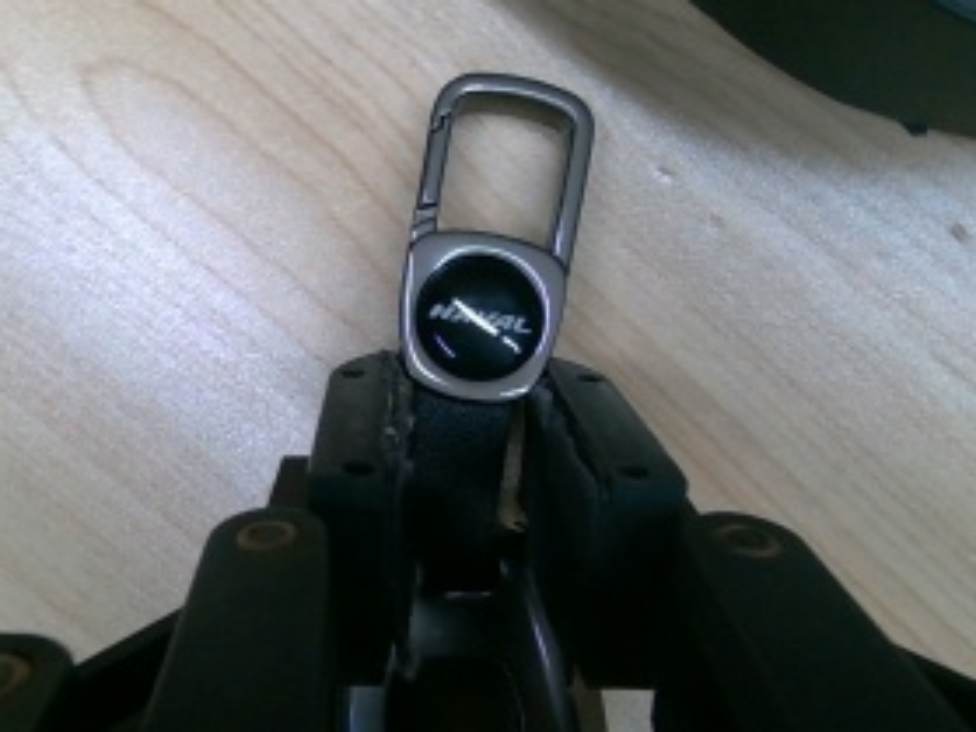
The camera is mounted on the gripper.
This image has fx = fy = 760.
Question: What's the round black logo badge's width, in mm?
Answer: My estimate is 14 mm.

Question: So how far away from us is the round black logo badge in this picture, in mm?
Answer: 86 mm or so.

